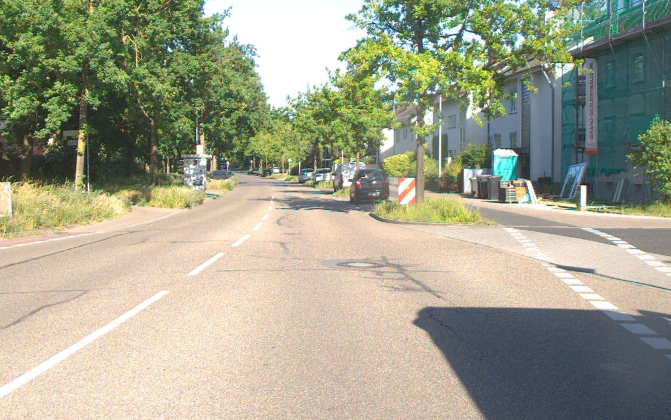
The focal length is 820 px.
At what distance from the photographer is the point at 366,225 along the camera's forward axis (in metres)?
22.8

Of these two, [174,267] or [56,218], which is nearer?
[174,267]

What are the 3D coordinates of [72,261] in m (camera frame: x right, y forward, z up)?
(-4.52, 13.90, -0.84)

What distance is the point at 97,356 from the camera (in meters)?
6.77

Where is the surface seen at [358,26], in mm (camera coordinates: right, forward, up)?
(782, 27696, 5979)

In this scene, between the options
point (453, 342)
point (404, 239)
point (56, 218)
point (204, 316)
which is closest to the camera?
point (453, 342)

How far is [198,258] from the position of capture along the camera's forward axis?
14025 millimetres

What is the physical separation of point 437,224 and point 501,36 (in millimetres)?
6247

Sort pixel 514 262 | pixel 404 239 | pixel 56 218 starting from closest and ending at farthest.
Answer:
pixel 514 262
pixel 404 239
pixel 56 218

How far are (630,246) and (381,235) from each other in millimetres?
5667

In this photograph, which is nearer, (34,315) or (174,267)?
(34,315)

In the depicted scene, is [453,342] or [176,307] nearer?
[453,342]

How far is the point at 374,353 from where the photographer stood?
701 centimetres

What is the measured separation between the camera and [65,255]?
14856 mm

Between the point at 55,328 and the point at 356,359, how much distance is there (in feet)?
10.4

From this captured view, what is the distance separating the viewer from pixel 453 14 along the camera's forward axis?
24158 mm

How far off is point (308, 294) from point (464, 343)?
3046 millimetres

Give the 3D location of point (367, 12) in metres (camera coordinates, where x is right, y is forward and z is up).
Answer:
(0.93, 23.85, 5.53)

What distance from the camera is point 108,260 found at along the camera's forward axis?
548 inches

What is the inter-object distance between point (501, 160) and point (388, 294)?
30.7 metres

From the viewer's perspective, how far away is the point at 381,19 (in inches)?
1014

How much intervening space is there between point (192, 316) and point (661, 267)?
8.03 meters

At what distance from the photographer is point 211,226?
2227cm
